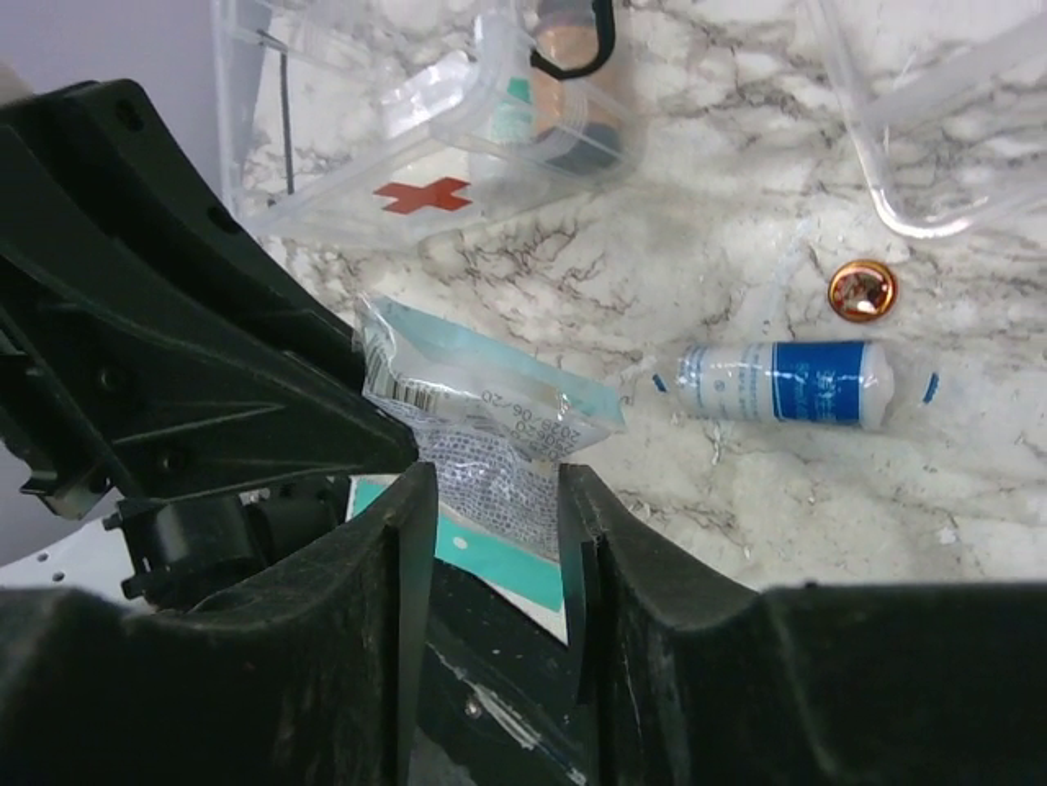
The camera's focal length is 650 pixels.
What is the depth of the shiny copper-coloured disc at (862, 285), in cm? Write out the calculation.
True size: about 2.6 cm
Edges: (862, 259), (862, 323)
Size in the image = 323 - 259 = 64 px
Distance from the camera = focal length * true size / size in the image = 650 * 2.6 / 64 = 26.4 cm
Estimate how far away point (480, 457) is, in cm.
16.8
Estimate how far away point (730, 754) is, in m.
0.042
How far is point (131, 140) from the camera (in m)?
0.160
